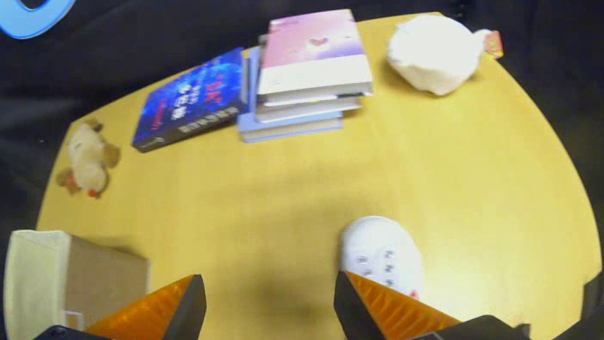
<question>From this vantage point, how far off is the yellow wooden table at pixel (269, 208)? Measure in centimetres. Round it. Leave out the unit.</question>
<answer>39</answer>
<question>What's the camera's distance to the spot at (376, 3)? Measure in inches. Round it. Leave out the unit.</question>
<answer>24</answer>
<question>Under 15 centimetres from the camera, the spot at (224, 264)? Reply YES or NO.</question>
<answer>NO</answer>
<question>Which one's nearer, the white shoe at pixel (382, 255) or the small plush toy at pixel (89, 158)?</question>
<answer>white shoe</answer>
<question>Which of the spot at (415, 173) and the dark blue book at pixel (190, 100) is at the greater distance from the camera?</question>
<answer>dark blue book at pixel (190, 100)</answer>
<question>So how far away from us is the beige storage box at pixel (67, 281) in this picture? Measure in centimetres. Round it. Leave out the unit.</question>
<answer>21</answer>
